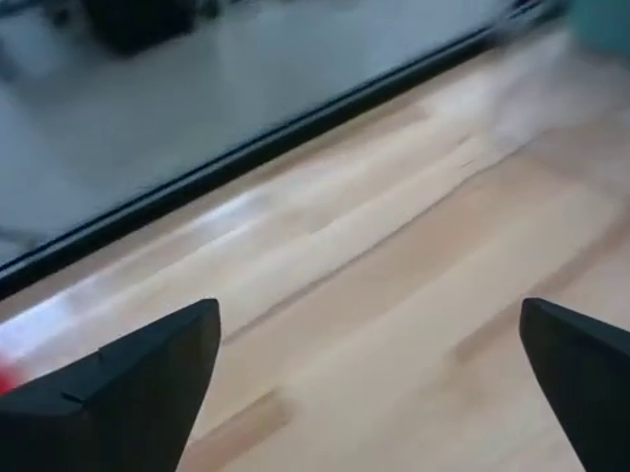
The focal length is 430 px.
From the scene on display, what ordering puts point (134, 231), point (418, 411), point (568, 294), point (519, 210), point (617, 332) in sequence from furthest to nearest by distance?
point (134, 231) > point (519, 210) > point (568, 294) > point (418, 411) > point (617, 332)

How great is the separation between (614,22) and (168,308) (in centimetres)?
46.8

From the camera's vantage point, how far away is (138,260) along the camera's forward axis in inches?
13.27

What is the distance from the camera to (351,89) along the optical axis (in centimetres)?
41.8

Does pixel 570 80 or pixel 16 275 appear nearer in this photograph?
pixel 16 275

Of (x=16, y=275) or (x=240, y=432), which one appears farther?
(x=16, y=275)

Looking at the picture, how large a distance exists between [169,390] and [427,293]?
0.746ft

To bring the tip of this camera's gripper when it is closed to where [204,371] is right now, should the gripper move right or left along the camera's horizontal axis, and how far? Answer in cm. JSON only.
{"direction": "left", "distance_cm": 4.0}

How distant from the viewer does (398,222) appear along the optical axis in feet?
1.065

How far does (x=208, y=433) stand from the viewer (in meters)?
0.247

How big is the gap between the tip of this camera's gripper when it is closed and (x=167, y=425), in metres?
0.054

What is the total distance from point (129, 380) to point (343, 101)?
1.227ft

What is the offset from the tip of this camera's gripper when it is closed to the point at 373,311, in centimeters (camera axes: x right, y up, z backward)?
(2.4, -3.0, -17.2)

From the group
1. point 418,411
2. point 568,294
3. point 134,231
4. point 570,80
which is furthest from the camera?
point 570,80

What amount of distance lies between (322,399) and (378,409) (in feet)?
0.110

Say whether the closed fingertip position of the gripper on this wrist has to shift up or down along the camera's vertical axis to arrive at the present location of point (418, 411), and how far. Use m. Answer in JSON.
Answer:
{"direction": "down", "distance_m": 0.080}

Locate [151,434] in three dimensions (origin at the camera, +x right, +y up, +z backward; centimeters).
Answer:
(-2.9, -3.5, -7.5)

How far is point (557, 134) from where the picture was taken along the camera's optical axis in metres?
0.361

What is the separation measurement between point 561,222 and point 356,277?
0.157 m

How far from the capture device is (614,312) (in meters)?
0.256

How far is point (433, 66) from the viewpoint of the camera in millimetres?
435

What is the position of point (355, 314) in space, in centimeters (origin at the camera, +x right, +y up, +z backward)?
(2.7, -5.2, -28.1)

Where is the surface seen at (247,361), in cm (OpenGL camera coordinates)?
(-4.3, -8.0, -27.2)

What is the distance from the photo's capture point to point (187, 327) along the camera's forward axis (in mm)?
88

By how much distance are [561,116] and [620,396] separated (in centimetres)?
37.3

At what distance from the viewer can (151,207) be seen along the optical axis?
1.172ft

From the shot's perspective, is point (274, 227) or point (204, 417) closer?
point (204, 417)
